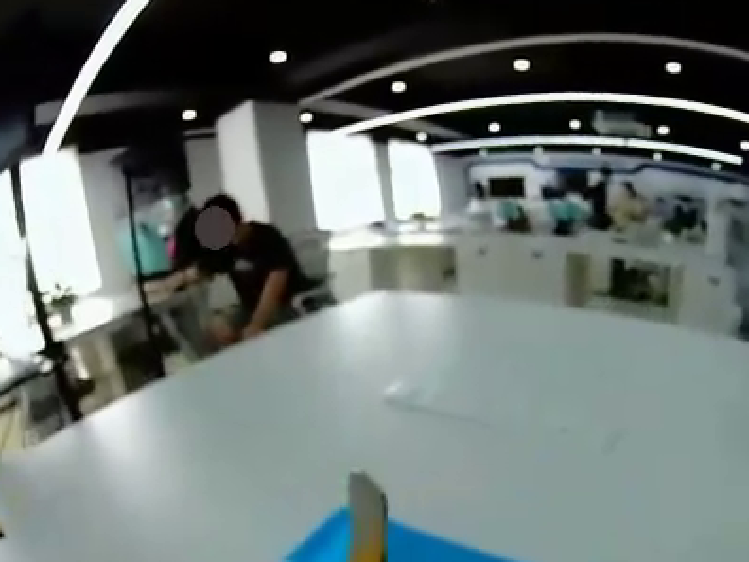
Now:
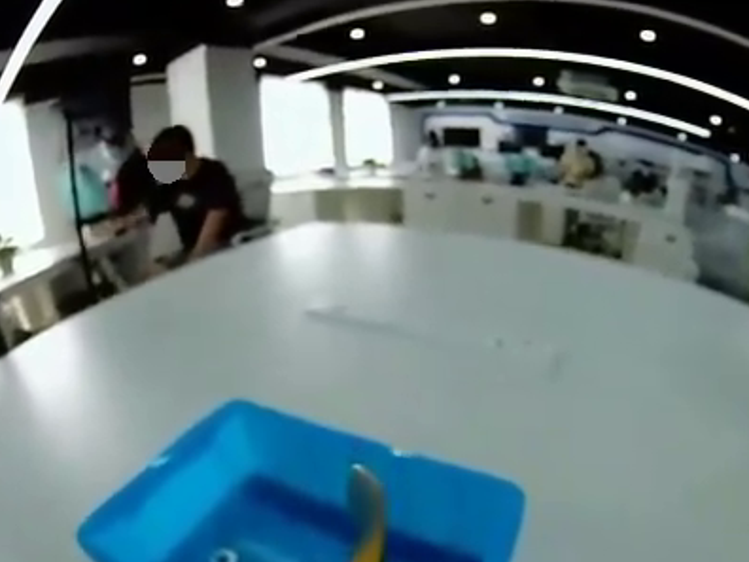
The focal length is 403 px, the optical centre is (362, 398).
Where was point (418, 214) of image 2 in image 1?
[471, 274]
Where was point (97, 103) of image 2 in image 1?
[152, 159]
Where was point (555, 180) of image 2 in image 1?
[599, 225]
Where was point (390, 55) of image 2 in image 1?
[431, 107]
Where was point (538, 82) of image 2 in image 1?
[574, 125]
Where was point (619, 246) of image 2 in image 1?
[664, 291]
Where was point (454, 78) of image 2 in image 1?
[494, 126]
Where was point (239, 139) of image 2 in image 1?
[290, 195]
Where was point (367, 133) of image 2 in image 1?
[415, 186]
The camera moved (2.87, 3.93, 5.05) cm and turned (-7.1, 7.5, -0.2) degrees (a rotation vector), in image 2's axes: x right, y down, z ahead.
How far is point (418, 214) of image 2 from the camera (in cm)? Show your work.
Same point in image 1: (471, 274)
Lens distortion: too large to triangulate
Estimated depth ≈ 229.4 cm
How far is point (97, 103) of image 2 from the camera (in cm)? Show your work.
Same point in image 1: (152, 159)
Lens distortion: too large to triangulate
Estimated depth ≈ 105.9 cm
